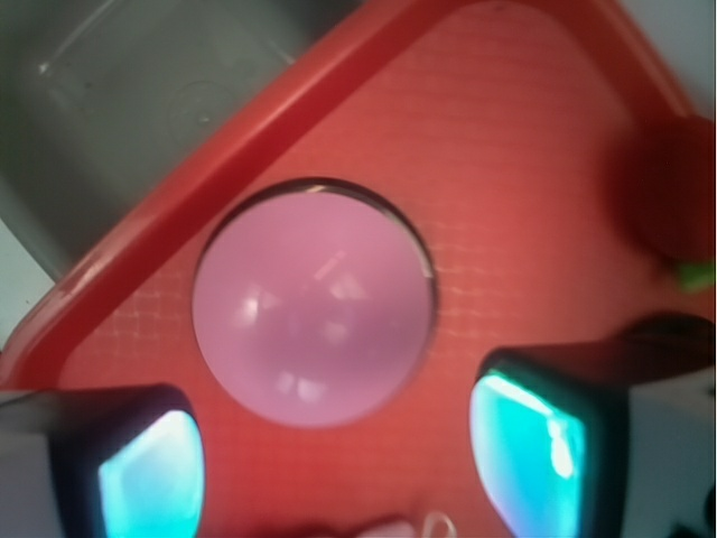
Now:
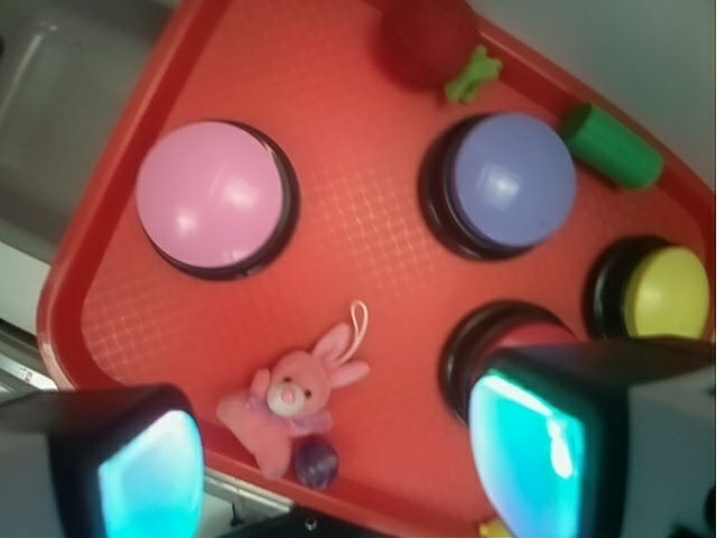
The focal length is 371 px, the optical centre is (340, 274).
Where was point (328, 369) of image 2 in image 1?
out of view
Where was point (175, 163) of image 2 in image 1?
[284, 243]
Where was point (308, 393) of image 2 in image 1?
out of view
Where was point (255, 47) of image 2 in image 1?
[451, 98]
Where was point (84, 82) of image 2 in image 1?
[195, 38]
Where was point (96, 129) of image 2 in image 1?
[187, 105]
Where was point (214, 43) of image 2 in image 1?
[398, 67]
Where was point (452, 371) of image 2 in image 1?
out of view
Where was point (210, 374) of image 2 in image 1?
hidden
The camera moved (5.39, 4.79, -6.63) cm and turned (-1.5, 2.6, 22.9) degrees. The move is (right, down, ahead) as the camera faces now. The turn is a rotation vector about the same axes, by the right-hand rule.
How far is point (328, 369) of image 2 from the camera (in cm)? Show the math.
In image 1: out of view, so can't triangulate
Depth by eye: about 20.3 cm
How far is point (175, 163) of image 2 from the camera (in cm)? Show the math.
In image 1: (284, 243)
Lens distortion: small
With the camera's turn undone = (284, 243) rotated by (1.5, -2.6, -22.9) degrees = (257, 261)
Parallax in y = 261 - 163 = 98 px
Pixels from centre = 261 - 274 = -13 px
Depth = (focal length * move down - pixels from centre * move ahead) / parallax = (371 * 4.79 - (-13) * (-6.63)) / 98 = (1777.09 - 86.19) / 98 = 1690.9 / 98 = 17.3 cm
